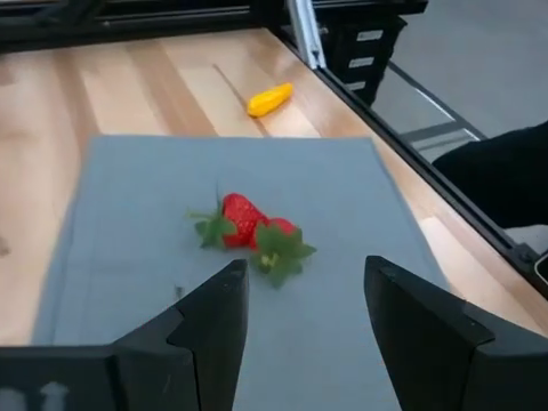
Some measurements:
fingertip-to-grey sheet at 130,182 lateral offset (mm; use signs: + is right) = -112
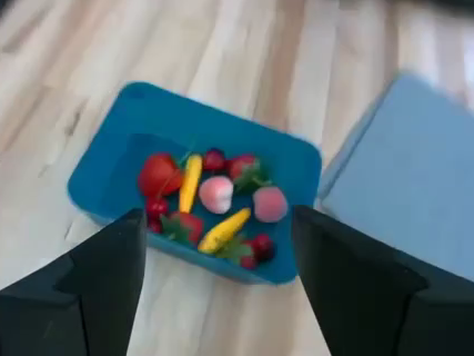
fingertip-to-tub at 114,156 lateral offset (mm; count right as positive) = -76
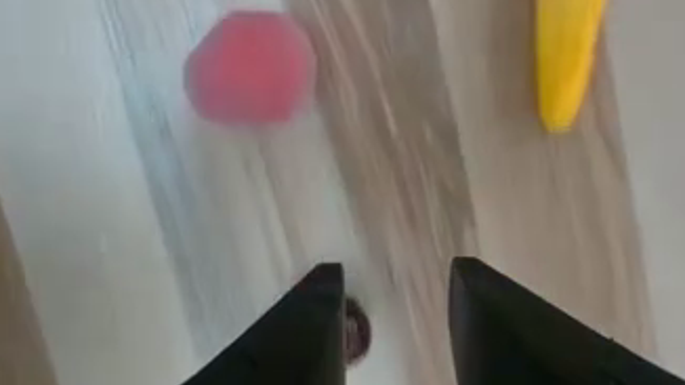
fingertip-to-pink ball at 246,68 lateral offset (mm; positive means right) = -31
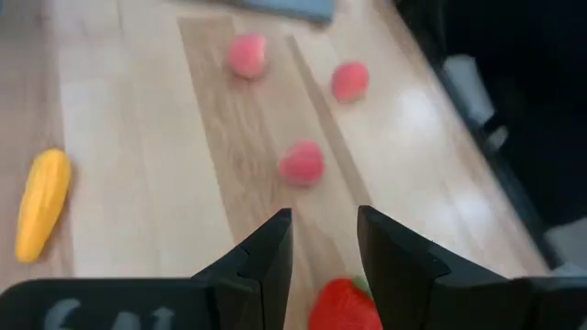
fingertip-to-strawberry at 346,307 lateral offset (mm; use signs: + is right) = 18
